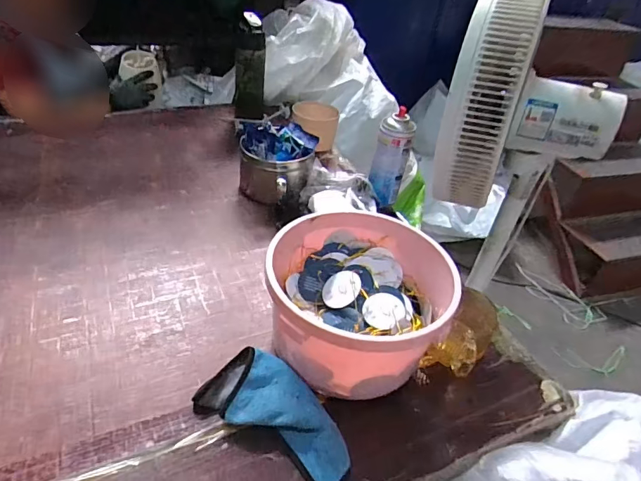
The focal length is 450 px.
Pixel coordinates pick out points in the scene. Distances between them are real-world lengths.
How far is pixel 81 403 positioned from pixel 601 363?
1816mm

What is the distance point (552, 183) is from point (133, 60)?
185.6 cm

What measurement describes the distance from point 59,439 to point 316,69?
1018 mm

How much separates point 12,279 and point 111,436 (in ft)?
0.978

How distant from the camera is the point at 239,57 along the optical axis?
1001mm

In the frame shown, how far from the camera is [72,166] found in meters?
0.873

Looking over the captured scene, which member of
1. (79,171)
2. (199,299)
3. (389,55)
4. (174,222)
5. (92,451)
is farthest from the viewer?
(389,55)

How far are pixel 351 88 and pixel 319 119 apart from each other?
10.27 inches

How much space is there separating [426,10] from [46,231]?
1.722m

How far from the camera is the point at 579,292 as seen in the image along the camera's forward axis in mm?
2026

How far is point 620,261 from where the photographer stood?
6.184 feet

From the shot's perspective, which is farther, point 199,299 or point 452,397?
point 199,299

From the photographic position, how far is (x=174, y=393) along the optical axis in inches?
20.56

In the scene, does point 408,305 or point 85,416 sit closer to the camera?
point 85,416

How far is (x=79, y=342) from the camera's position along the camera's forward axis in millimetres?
560

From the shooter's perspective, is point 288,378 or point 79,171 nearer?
point 288,378

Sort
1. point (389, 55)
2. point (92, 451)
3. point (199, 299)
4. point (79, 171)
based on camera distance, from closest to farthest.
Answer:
point (92, 451) < point (199, 299) < point (79, 171) < point (389, 55)

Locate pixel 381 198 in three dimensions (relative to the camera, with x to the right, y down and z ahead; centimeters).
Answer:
(11.7, -8.0, 86.0)

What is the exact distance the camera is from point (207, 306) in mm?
629

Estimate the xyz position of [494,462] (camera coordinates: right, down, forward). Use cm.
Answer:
(18.9, 24.0, 49.0)

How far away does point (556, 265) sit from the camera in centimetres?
216.1

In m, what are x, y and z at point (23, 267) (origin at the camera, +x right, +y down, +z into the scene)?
(-0.425, 0.039, 0.647)

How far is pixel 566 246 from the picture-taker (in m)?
2.073
